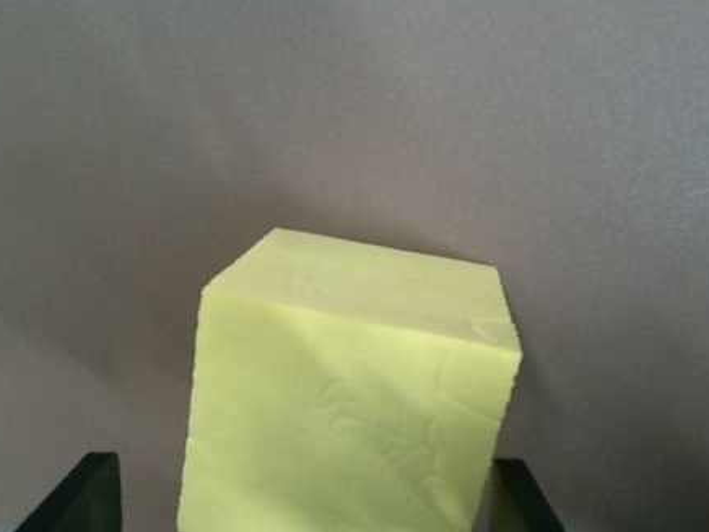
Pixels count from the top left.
Prompt: How should the TCP move vertically in its camera image, up or down, to point straight at the yellow block near (350, 410)?
Response: Nudge it up.

Prompt: The yellow block near (350, 410), left or right of the fingertips, and how much?
Response: Roughly 0.4 in to the right.

